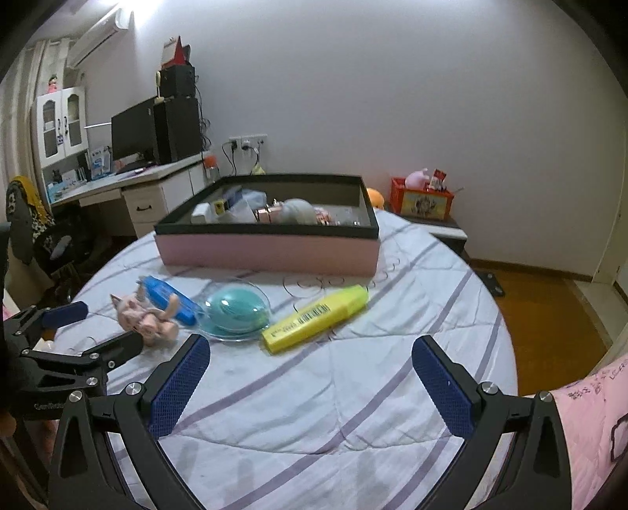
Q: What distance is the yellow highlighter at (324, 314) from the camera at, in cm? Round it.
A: approx. 20 cm
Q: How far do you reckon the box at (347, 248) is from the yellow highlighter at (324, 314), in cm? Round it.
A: approx. 8 cm
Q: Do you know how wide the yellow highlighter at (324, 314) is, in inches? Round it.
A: approx. 1 in
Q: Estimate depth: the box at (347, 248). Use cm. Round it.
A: approx. 25 cm
